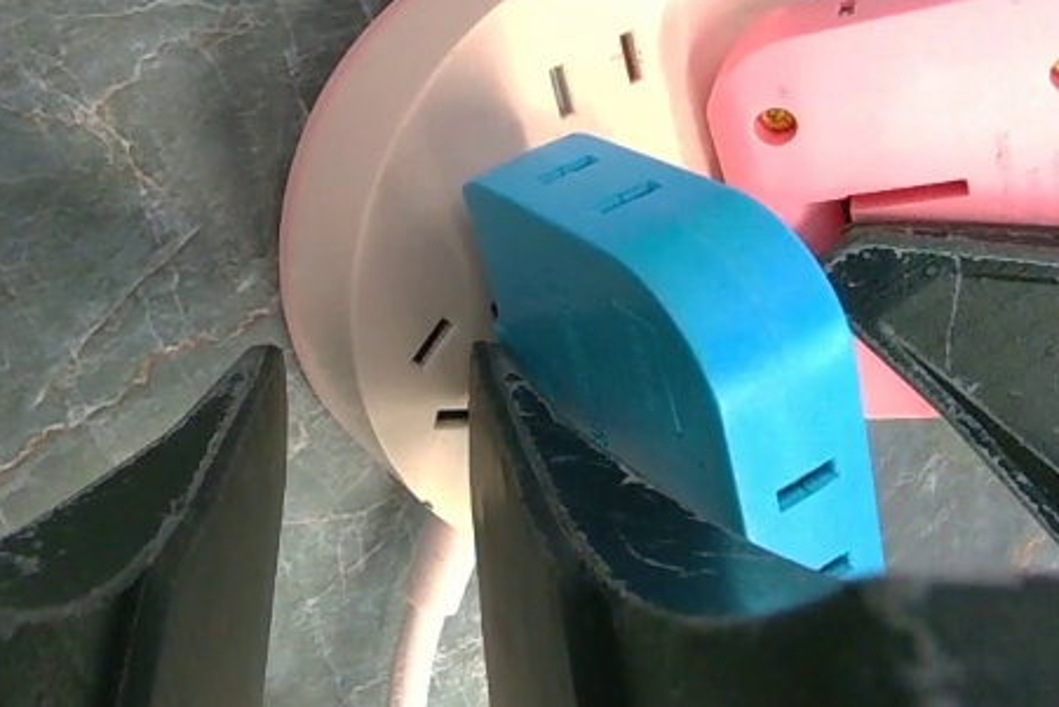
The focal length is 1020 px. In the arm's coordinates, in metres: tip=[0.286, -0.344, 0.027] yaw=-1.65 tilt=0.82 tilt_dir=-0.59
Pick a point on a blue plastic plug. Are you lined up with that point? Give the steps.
Blue plastic plug: at (677, 334)
Where the gripper would land if it went straight down: (371, 372)
Error right in the image: about 0.001 m
Error up in the image: about 0.019 m
Image right, in the arm's axes = (cos(yaw), sin(yaw)) = (cos(-1.65), sin(-1.65)) = (-0.079, -0.997)
Image up, in the arm's axes = (-sin(yaw), cos(yaw)) = (0.997, -0.079)
Move = error right * image right + error up * image up = 0.001 * (-0.079, -0.997) + 0.019 * (0.997, -0.079) = (0.019, -0.002) m
Target = tip + move = (0.286, -0.344) + (0.019, -0.002) = (0.305, -0.346) m
Length of the move = sqrt(0.019^2 + (-0.002)^2) = 0.019 m
Lined up (within 0.02 m)? 0.019 < 0.02, so yes
